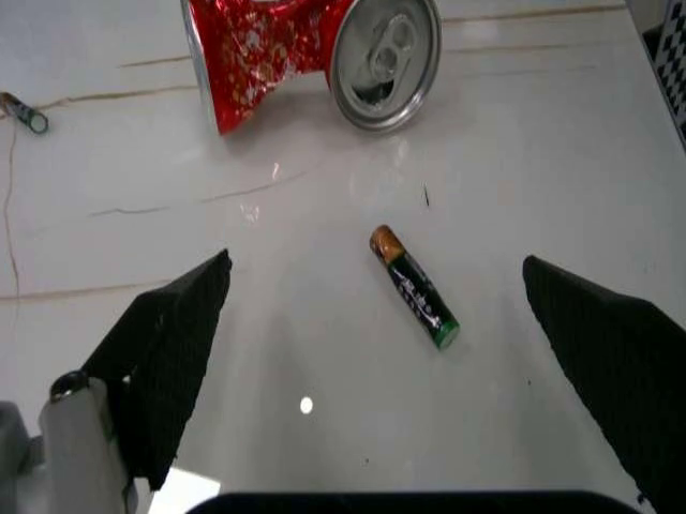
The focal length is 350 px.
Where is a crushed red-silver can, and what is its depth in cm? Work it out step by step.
Position in the image: (310, 48)
Endpoints: (194, 67), (437, 67)
Apparent span = 437 - 194 = 243 px
Physical span ≈ 12.1 cm
Depth = focal length * physical span / apparent span = 350 * 12.1 / 243 = 17.4 cm
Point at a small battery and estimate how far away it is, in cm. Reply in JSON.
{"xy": [416, 286], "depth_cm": 13.3}
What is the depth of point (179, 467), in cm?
12.1
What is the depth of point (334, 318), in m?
0.14
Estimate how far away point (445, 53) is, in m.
0.22
